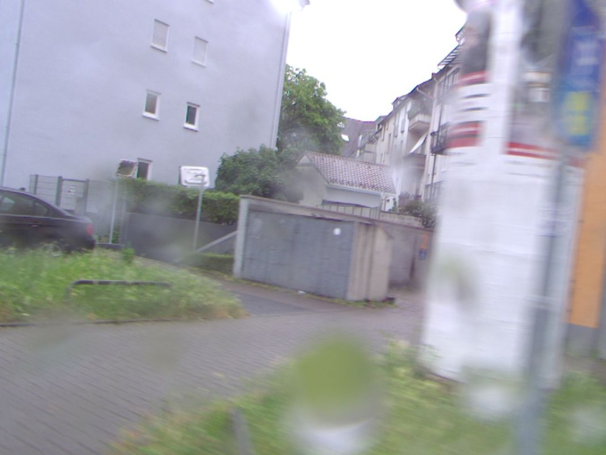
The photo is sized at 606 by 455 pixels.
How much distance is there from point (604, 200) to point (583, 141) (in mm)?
6582

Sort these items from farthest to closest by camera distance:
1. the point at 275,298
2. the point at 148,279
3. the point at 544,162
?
the point at 275,298, the point at 148,279, the point at 544,162

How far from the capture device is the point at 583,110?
3082 millimetres

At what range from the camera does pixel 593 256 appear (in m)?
9.00

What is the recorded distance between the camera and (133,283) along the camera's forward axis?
877 cm

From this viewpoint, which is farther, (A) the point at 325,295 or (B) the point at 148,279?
(A) the point at 325,295

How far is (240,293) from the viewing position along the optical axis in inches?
464

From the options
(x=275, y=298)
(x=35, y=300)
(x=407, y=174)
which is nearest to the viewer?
(x=35, y=300)

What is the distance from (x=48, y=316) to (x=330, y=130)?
150 feet

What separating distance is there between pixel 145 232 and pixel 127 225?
0.55 m

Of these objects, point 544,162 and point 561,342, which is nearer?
point 561,342

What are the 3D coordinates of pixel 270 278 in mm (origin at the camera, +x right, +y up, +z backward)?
(-684, -1103, -13746)

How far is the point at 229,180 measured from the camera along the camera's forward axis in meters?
26.5

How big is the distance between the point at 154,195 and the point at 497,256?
15.7 meters

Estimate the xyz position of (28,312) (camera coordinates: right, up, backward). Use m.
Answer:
(-2.97, -0.92, -7.25)

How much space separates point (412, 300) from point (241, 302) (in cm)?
635

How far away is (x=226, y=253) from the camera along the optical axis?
1686cm

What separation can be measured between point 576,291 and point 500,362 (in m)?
4.60

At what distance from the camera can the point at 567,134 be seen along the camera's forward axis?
3.01 m

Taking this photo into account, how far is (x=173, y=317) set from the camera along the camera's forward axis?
853 cm

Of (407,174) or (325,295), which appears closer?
(325,295)

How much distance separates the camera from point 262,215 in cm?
1407

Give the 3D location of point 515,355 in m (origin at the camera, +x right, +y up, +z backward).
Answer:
(1.90, -1.10, -5.13)
